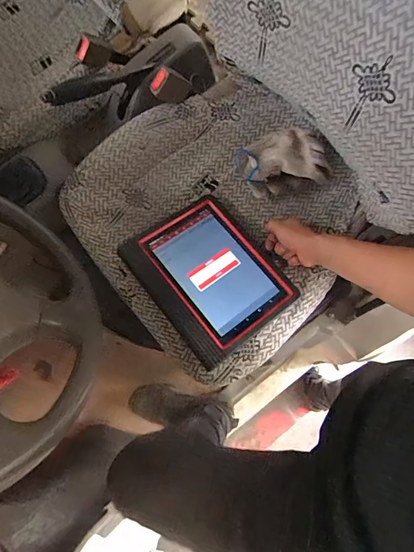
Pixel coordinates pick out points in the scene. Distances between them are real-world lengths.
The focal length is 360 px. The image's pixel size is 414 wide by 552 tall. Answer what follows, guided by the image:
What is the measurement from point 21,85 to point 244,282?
61.7 centimetres

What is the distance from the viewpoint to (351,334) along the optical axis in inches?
30.67

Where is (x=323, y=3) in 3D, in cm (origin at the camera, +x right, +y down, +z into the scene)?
(14.6, -34.3, 45.7)

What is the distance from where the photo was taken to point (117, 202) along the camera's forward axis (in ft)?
2.30

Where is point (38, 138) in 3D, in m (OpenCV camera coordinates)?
(-0.339, -0.277, 0.733)

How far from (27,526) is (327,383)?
35.94 inches

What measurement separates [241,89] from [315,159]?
213mm

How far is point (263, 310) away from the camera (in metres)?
0.62

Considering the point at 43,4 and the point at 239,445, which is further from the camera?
the point at 239,445

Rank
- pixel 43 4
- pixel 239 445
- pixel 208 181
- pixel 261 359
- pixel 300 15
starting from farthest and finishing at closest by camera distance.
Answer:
1. pixel 239 445
2. pixel 43 4
3. pixel 208 181
4. pixel 261 359
5. pixel 300 15

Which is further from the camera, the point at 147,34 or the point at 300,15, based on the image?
the point at 147,34

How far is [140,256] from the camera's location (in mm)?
633

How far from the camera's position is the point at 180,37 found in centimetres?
71.1

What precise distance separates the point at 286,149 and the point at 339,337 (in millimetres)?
418

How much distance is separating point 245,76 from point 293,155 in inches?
7.74

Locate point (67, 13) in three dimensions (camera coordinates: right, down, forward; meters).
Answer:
(-0.305, -0.575, 0.798)

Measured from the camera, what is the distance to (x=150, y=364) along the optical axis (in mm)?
988

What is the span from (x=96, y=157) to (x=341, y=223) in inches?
18.87

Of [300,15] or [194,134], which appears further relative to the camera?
[194,134]

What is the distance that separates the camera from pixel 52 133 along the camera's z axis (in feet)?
2.41

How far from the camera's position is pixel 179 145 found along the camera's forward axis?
0.72 m

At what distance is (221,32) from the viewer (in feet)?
1.98

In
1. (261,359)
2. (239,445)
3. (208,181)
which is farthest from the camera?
(239,445)
